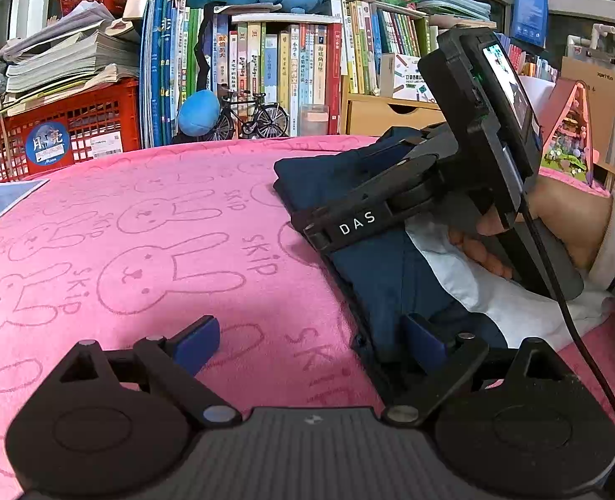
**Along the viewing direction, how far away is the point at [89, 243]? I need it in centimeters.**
21.8 centimeters

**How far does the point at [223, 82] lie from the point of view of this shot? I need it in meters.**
0.469 meters

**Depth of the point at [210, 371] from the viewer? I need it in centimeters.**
13.3 centimeters

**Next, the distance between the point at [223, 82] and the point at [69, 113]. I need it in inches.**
10.8 inches

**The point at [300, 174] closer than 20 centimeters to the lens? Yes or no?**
no

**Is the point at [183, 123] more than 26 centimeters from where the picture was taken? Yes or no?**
yes

